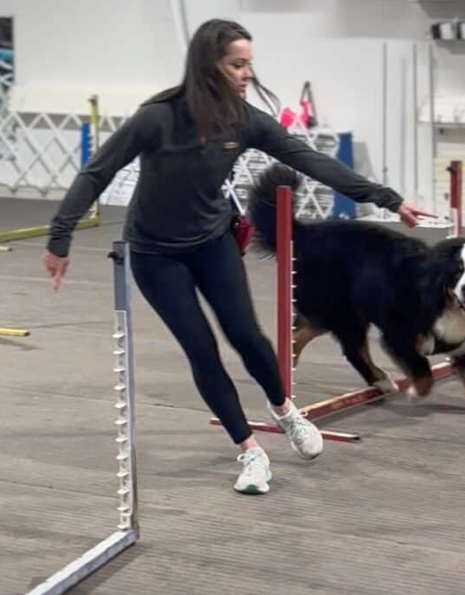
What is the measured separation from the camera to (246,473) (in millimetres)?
3993

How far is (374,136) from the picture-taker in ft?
38.5

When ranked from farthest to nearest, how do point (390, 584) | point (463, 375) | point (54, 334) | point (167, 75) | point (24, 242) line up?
point (167, 75) > point (24, 242) > point (54, 334) > point (463, 375) > point (390, 584)

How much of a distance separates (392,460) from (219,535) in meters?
0.95

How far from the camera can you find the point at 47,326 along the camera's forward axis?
22.2 feet

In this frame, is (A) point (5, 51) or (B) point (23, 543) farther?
(A) point (5, 51)

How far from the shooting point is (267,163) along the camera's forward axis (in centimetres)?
1122

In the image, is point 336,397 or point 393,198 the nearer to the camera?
point 393,198

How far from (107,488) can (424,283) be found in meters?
1.49

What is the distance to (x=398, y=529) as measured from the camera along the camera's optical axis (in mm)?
3690

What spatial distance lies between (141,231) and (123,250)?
48 cm

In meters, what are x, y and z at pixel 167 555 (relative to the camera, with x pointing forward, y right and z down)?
(3.48, -0.17, 0.68)

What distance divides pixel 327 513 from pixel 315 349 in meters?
2.54

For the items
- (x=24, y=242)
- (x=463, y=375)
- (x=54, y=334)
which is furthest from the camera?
(x=24, y=242)

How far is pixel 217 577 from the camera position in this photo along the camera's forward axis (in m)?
3.33

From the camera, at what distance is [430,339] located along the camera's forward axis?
492 centimetres

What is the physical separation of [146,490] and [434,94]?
26.0 ft

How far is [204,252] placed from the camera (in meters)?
3.85

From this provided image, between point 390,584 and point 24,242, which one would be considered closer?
point 390,584

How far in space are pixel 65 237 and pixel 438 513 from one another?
1.34m

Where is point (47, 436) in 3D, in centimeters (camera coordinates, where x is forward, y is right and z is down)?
(467, -66, 49)

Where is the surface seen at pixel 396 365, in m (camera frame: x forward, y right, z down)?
(5.08, 0.63, 0.26)

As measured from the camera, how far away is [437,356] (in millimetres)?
5661
